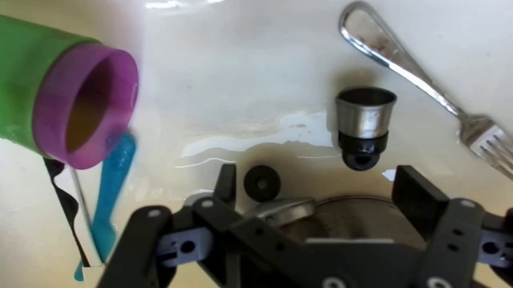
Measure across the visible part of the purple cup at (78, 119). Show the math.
Actual span ≈ 6.9 cm
Edges: (62, 162), (106, 46)
Span in pixels = sqrt((106 - 62)^2 + (162 - 46)^2) = 124 px
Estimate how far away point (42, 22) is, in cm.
19.6
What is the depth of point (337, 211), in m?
0.250
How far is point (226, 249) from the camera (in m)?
0.096
